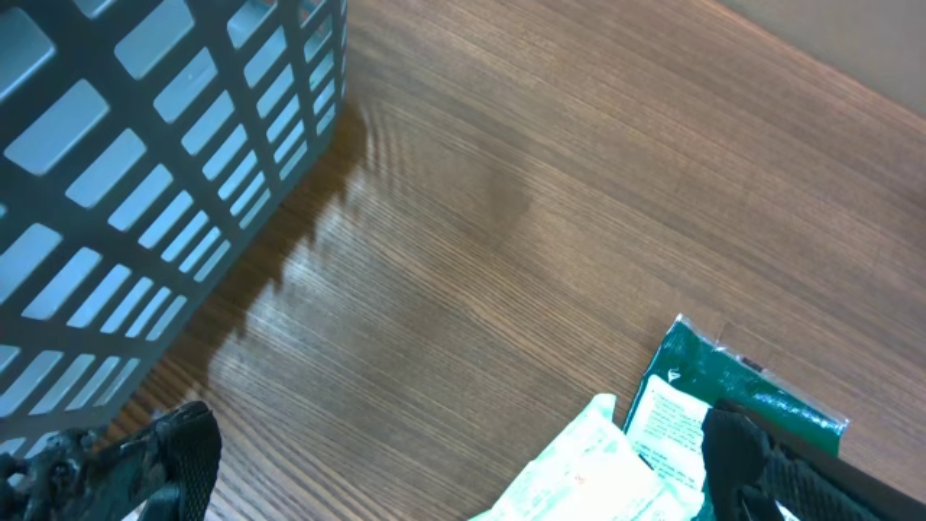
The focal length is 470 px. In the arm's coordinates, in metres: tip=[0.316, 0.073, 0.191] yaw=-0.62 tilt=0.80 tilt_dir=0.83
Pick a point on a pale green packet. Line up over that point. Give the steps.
Pale green packet: at (608, 463)
Going straight down, the gripper lands at: (420, 426)
Offset right in the picture ≈ 0.111 m
Offset up in the picture ≈ -0.020 m
Picture right, in the arm's axes = (cos(yaw), sin(yaw)) = (cos(-0.62), sin(-0.62)) = (0.814, -0.581)
Picture up, in the arm's axes = (-sin(yaw), cos(yaw)) = (0.581, 0.814)
Move = offset right × picture right + offset up × picture up = 0.111 × (0.814, -0.581) + (-0.020) × (0.581, 0.814) = (0.079, -0.081) m
New position = tip + move = (0.316, 0.073) + (0.079, -0.081) = (0.395, -0.008) m
Distance to move = √(0.079² + (-0.081)²) = 0.113 m
Lined up before moving (within 0.02 m)? 0.113 ≥ 0.02, so no
